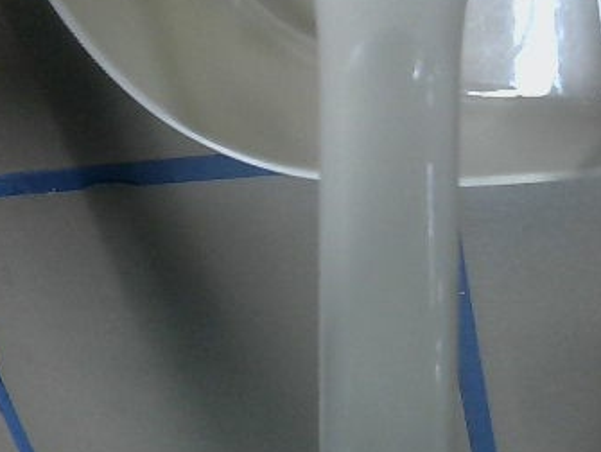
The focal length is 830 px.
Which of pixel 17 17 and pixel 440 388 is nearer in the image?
pixel 440 388

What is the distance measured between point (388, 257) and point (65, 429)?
313 mm

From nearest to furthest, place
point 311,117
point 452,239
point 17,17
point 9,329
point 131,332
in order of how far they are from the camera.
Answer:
point 452,239 < point 311,117 < point 17,17 < point 131,332 < point 9,329

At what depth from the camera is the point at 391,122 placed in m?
0.132

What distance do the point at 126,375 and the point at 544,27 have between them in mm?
234

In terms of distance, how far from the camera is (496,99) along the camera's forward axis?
25.4cm

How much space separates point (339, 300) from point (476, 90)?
14.0 cm

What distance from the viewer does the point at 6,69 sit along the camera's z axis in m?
0.324

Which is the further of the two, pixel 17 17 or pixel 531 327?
pixel 17 17

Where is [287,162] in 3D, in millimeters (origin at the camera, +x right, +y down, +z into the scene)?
(-4, -20, 263)

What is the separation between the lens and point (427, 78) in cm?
13.2

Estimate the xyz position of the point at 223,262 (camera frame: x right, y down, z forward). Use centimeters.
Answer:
(-3.0, 1.4, 32.4)

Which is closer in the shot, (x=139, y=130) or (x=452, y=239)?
(x=452, y=239)

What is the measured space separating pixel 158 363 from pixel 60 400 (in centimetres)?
6.8

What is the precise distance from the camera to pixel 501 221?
10.73 inches

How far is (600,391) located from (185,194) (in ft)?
0.544

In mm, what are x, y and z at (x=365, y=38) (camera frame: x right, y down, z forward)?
(10, -30, 131)

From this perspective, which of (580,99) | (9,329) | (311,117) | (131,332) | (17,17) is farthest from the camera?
(9,329)

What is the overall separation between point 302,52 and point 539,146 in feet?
0.266

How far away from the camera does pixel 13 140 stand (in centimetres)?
33.8

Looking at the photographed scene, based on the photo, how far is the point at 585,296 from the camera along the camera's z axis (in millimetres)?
273

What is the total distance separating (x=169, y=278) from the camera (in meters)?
0.338

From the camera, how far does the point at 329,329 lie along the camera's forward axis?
0.138 meters
